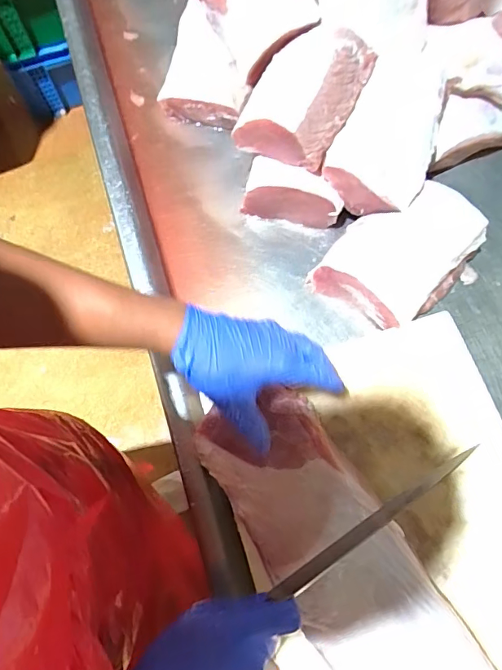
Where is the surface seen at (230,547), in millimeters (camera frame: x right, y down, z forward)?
(-22, 221, 473)

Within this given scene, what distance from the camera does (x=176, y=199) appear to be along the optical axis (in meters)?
0.604

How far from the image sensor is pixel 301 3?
1.774 feet

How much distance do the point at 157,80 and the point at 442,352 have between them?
0.532 meters

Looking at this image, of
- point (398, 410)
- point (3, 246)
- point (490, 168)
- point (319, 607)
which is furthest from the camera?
point (490, 168)

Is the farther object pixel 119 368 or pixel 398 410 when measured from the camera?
pixel 119 368

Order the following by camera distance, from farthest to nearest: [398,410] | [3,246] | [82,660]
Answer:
[398,410], [3,246], [82,660]

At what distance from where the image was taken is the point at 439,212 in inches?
21.12

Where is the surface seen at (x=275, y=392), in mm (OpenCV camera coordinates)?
(25, 58, 457)

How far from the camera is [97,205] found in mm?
1561

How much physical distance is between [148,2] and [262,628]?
85.8 cm

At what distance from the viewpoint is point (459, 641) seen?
39.3 cm

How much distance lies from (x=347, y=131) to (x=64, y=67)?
4.411 ft

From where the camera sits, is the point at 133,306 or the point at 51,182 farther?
the point at 51,182

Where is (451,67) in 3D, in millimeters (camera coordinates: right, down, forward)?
(246, -328, 557)

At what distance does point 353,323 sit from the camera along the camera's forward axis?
1.821 ft

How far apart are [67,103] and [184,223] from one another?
1396mm

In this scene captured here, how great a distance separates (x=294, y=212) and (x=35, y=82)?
1.425m

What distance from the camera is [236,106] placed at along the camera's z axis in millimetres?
603

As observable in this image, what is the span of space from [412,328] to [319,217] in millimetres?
179

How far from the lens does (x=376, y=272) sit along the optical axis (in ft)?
1.779

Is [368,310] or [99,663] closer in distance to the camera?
[99,663]

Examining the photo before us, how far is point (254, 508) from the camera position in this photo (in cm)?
43.0
